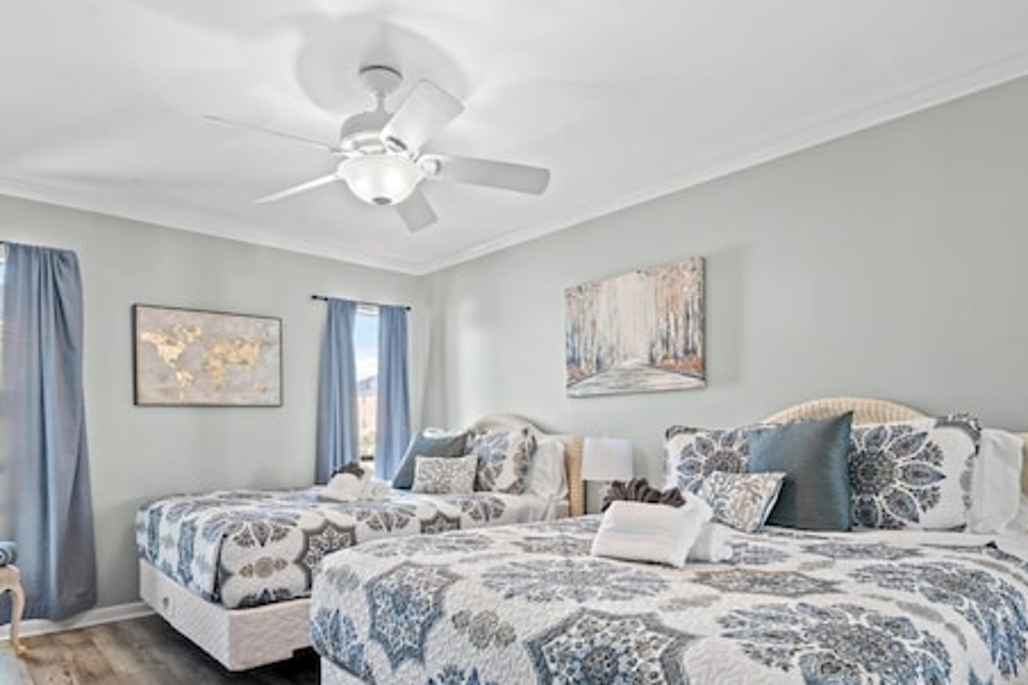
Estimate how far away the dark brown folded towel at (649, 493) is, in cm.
228.7
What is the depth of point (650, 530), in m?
2.053
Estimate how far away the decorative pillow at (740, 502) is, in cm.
264.3
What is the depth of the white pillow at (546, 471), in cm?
430.9
